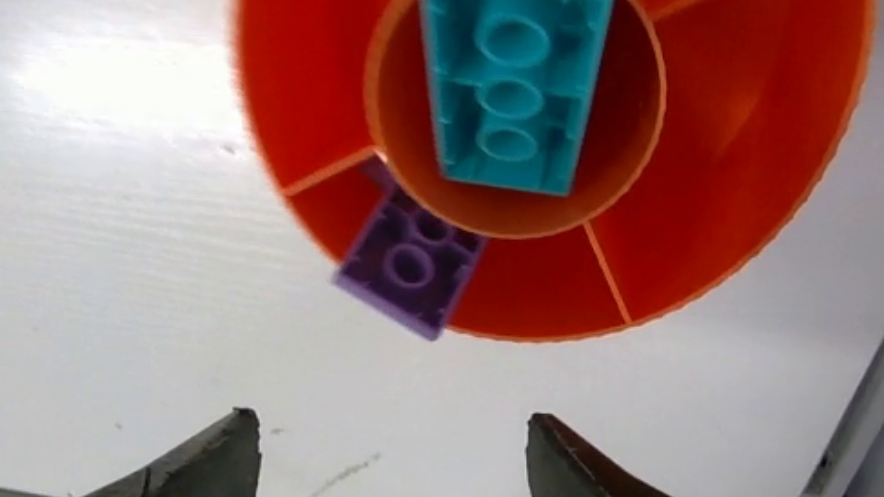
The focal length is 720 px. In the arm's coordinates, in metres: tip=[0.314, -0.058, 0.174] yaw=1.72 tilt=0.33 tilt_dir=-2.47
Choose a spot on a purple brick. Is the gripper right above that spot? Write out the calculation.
Purple brick: pixel (411, 263)
Going straight down, the gripper lands at: (427, 308)
Error right in the picture ≈ -0.006 m
Error up in the picture ≈ 0.006 m
Picture right, in the arm's axes = (cos(yaw), sin(yaw)) = (cos(1.72), sin(1.72)) = (-0.149, 0.989)
Picture up, in the arm's axes = (-sin(yaw), cos(yaw)) = (-0.989, -0.149)
Move = error right · picture right + error up · picture up = -0.006 · (-0.149, 0.989) + 0.006 · (-0.989, -0.149) = (-0.005, -0.007) m
New position = tip + move = (0.314, -0.058) + (-0.005, -0.007) = (0.309, -0.065) m
Length of the move = √((-0.005)² + (-0.007)²) = 0.009 m
Lined up (within 0.02 m)? 0.009 < 0.02, so yes
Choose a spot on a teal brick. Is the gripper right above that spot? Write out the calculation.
Teal brick: pixel (520, 42)
Going straight down, the gripper lands at: (427, 308)
Error right in the picture ≈ 0.020 m
Error up in the picture ≈ 0.071 m
Picture right, in the arm's axes = (cos(yaw), sin(yaw)) = (cos(1.72), sin(1.72)) = (-0.149, 0.989)
Picture up, in the arm's axes = (-sin(yaw), cos(yaw)) = (-0.989, -0.149)
Move = error right · picture right + error up · picture up = 0.020 · (-0.149, 0.989) + 0.071 · (-0.989, -0.149) = (-0.073, 0.009) m
New position = tip + move = (0.314, -0.058) + (-0.073, 0.009) = (0.241, -0.049) m
Length of the move = √((-0.073)² + 0.009²) = 0.074 m
Lined up (within 0.02 m)? 0.074 ≥ 0.02, so no
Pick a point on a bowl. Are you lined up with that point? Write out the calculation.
Bowl: pixel (728, 142)
Going straight down, the gripper lands at: (427, 308)
Error right in the picture ≈ 0.082 m
Error up in the picture ≈ 0.027 m
Picture right, in the arm's axes = (cos(yaw), sin(yaw)) = (cos(1.72), sin(1.72)) = (-0.149, 0.989)
Picture up, in the arm's axes = (-sin(yaw), cos(yaw)) = (-0.989, -0.149)
Move = error right · picture right + error up · picture up = 0.082 · (-0.149, 0.989) + 0.027 · (-0.989, -0.149) = (-0.039, 0.077) m
New position = tip + move = (0.314, -0.058) + (-0.039, 0.077) = (0.275, 0.019) m
Length of the move = √((-0.039)² + 0.077²) = 0.086 m
Lined up (within 0.02 m)? 0.086 ≥ 0.02, so no
